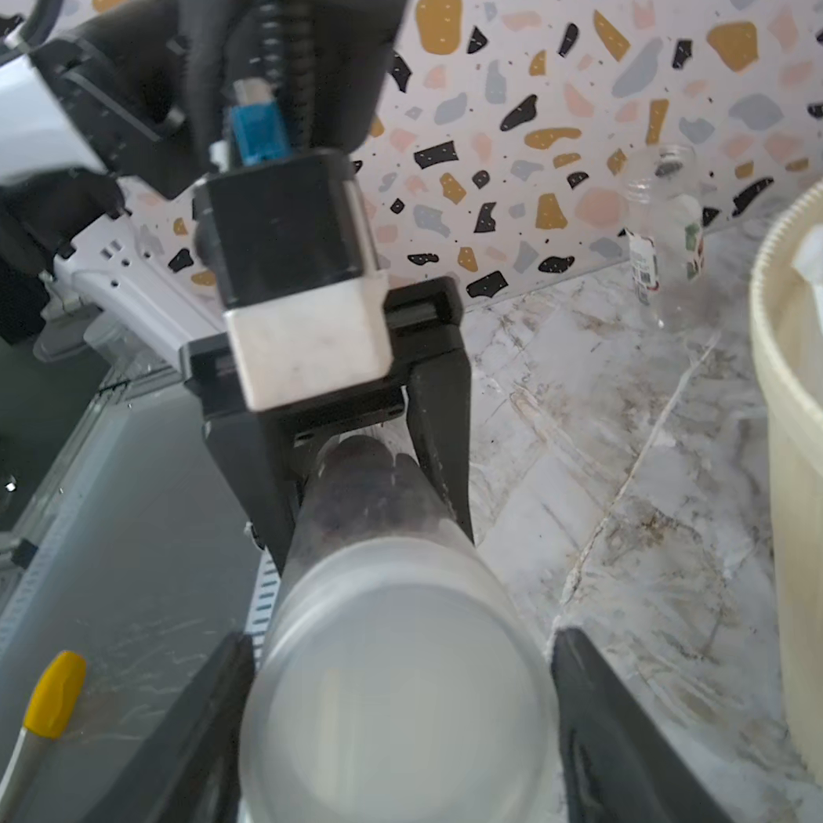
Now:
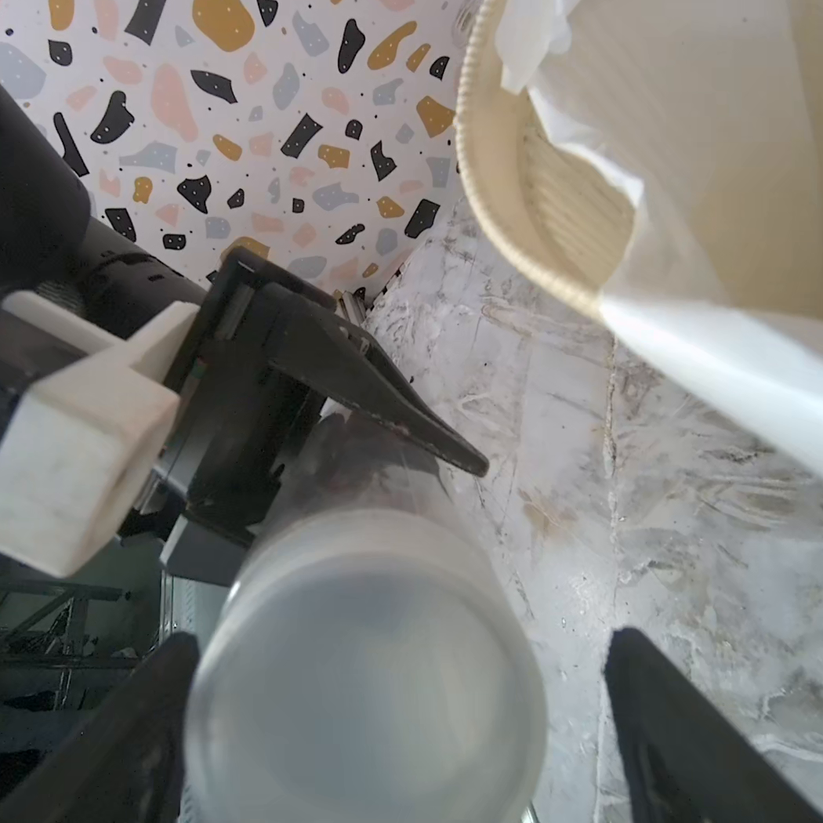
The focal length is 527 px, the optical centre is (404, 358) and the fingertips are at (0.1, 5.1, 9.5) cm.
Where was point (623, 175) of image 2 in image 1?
out of view
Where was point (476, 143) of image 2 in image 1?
[766, 295]
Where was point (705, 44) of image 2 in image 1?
out of view
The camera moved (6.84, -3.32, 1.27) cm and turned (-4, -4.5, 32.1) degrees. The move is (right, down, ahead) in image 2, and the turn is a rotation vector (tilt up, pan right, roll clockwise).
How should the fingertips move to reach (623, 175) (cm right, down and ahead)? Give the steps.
Match in image 1: out of view, so can't triangulate
Depth ≈ 9.7 cm
Right of the camera ≈ 4.0 cm
Down from the camera ≈ -3.1 cm
Offset = (right, down, depth) − fingertips = (4.0, -3.1, 9.7) − (0.1, 5.1, 9.5) = (3.9, -8.2, 0.2) cm
Between the fingers? no
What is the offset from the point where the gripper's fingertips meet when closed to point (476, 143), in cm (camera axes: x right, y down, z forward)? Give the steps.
Match in image 1: (766, 295)
Lens distortion: small
Corrected for the turn = (766, 295) rotated by (4, 4.5, -32.1) degrees = (730, 44)
Disparity in x = 730 − 476 = 254 px
Pixels from centre = 730 − 404 = 326 px
Depth = (focal length × move right − pixels from centre × move ahead) / disparity = (527 × 6.84 − 326 × 1.27) / 254 = (3604.68 − 414.02) / 254 = 3190.66 / 254 = 12.6 cm
Right of the camera ≈ 1.7 cm
Down from the camera ≈ -4.8 cm
Offset = (right, down, depth) − fingertips = (1.7, -4.8, 12.6) − (0.1, 5.1, 9.5) = (1.6, -9.9, 3.1) cm
Between the fingers? no
